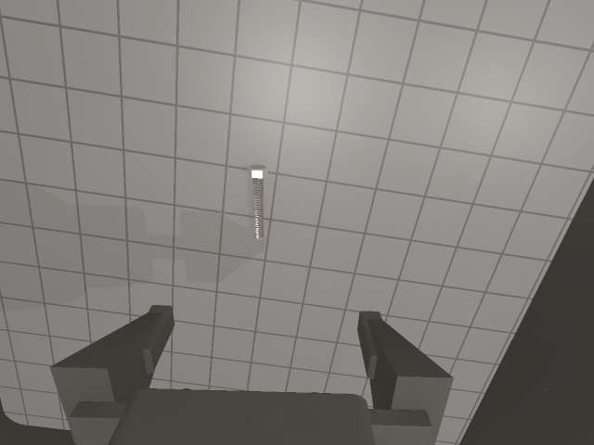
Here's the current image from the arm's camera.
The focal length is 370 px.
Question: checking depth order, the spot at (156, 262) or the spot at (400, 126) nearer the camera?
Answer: The spot at (400, 126).

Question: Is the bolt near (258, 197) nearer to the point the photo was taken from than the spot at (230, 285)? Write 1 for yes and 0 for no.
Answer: 1

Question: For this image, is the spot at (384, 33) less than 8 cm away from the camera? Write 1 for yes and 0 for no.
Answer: 0

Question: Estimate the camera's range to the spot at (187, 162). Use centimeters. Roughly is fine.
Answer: 20 cm.

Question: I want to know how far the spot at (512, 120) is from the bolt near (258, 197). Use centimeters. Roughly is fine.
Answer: 14 cm.

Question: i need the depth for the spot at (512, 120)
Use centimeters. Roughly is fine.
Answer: 19 cm.

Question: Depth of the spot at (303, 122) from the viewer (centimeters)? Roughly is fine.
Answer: 19 cm.

